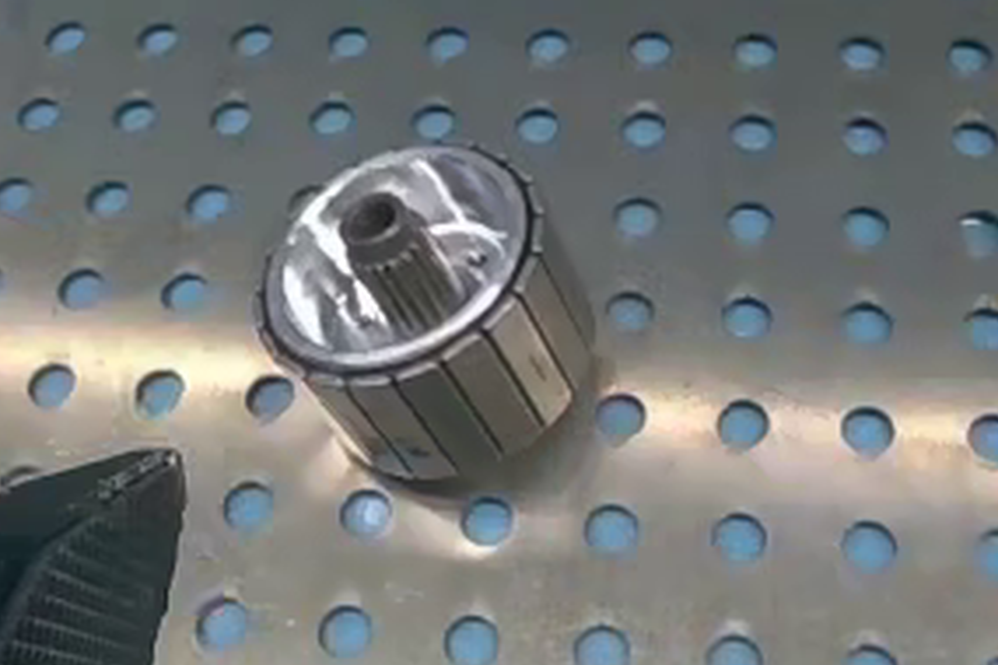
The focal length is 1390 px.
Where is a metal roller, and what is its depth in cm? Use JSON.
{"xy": [421, 302], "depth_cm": 16.9}
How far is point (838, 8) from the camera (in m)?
0.225
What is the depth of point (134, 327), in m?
0.204
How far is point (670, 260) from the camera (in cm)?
20.3
